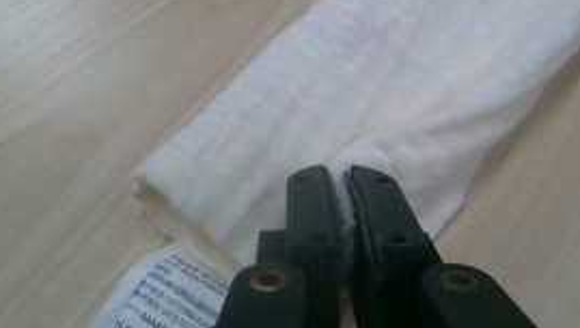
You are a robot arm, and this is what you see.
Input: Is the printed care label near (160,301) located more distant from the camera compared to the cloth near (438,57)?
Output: no
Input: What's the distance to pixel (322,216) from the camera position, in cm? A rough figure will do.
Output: 8 cm
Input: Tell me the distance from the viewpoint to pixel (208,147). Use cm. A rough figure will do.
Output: 11 cm
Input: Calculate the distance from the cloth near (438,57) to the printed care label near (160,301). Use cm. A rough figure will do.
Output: 11 cm
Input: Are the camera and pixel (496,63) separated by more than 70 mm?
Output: yes
